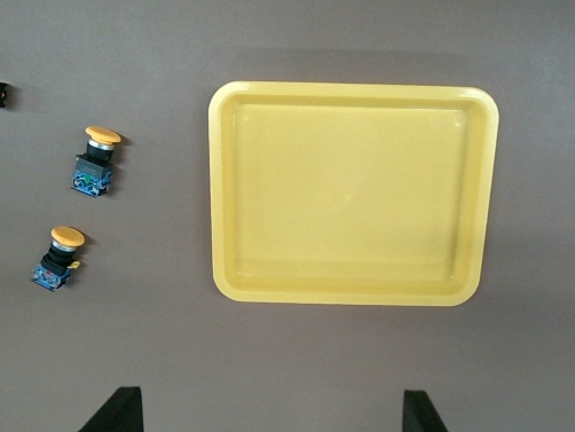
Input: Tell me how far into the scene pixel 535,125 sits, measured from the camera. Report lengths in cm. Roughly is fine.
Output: around 52 centimeters
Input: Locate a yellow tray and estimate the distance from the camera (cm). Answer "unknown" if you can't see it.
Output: 352,209, 56 centimeters
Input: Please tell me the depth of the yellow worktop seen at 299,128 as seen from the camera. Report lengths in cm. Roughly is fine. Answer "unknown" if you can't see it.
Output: unknown
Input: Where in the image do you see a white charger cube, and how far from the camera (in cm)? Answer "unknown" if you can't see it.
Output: unknown
